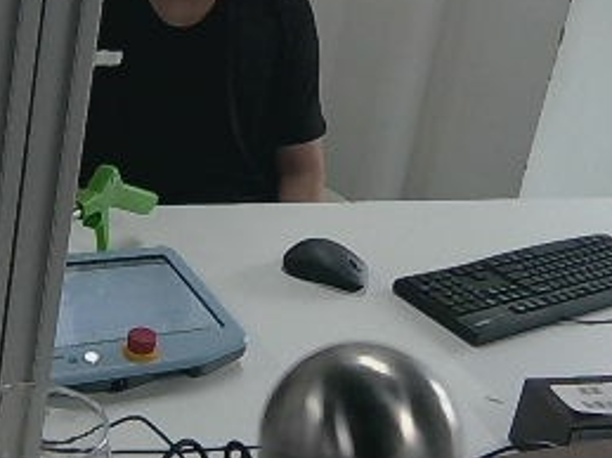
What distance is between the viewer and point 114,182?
1.270 meters

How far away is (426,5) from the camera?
266.3 centimetres

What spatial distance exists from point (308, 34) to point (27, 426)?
1324 mm

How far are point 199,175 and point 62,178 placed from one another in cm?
112.3

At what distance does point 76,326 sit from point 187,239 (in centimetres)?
31.2

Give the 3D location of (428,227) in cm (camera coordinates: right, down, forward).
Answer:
(17.6, -0.3, 158.7)

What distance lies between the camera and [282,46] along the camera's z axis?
5.674 ft

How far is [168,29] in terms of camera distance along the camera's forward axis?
5.445 feet

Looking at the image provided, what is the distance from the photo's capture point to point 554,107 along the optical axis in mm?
2472

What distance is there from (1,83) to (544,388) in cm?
69.5

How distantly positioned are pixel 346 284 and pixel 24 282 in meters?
0.776

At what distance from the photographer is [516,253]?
59.90 inches

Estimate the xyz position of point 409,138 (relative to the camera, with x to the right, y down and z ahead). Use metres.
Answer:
(0.266, -0.233, 2.810)

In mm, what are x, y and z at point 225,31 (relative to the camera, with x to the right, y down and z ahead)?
(-125, -306, 1682)

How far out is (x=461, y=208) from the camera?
1685 mm

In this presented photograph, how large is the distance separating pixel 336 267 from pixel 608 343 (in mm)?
340

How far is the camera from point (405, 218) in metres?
1.610

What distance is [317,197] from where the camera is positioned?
181.2 centimetres
